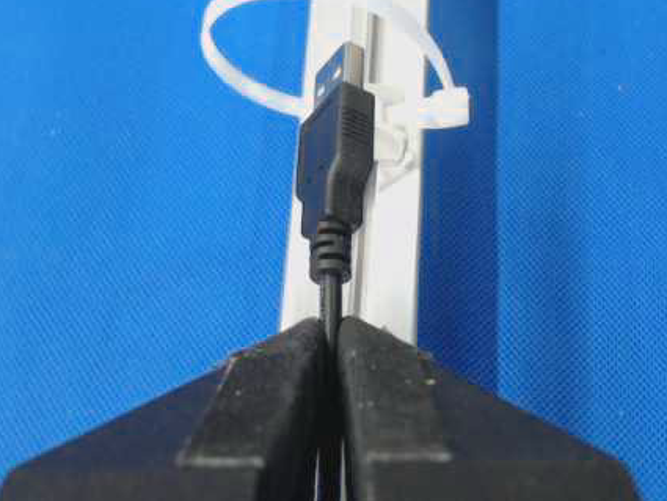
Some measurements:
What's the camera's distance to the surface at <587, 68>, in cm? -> Approximately 27.9 cm
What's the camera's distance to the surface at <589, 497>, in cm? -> Approximately 8.1 cm
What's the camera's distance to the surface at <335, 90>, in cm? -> Approximately 15.6 cm
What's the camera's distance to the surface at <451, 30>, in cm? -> Approximately 28.3 cm
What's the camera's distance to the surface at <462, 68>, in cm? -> Approximately 27.8 cm
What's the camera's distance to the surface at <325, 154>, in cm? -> Approximately 15.2 cm
